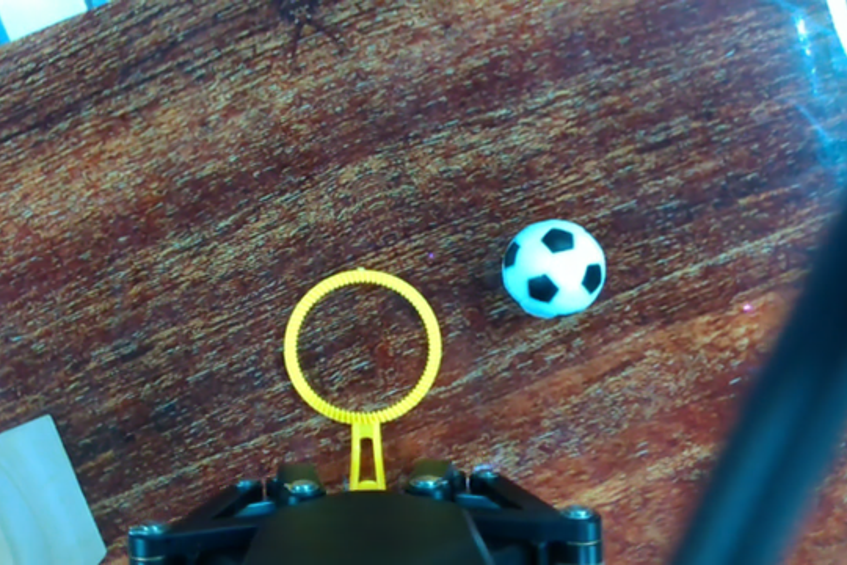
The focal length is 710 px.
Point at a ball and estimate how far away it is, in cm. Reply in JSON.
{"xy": [554, 269], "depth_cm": 23.2}
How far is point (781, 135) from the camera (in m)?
0.264
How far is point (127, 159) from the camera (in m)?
0.261
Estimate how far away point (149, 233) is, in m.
0.262
